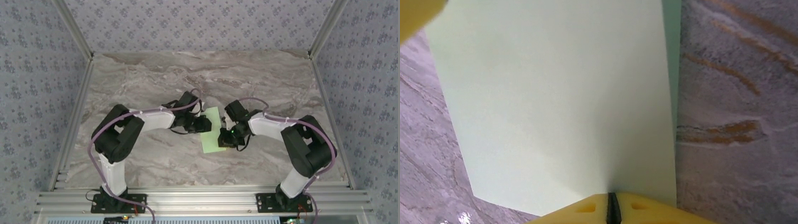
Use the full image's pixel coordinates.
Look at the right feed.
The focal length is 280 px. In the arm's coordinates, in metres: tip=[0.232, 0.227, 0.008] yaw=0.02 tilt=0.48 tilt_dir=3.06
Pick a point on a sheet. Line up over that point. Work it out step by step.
Sheet: at (563, 71)
Where the gripper would land: (616, 205)
Gap right in the picture ≈ -0.015 m
Gap up in the picture ≈ 0.045 m
Picture right, in the arm's axes = (cos(yaw), sin(yaw)) = (cos(0.02), sin(0.02)) = (1.000, 0.020)
Picture up, in the arm's axes = (-sin(yaw), cos(yaw)) = (-0.020, 1.000)
Move = gap right × picture right + gap up × picture up = -0.015 × (1.000, 0.020) + 0.045 × (-0.020, 1.000) = (-0.016, 0.045) m
New position = tip + move = (0.232, 0.227) + (-0.016, 0.045) = (0.216, 0.272) m
Distance to move = √((-0.016)² + 0.045²) = 0.048 m
Lined up to begin with (within 0.02 m)? 0.048 ≥ 0.02, so no
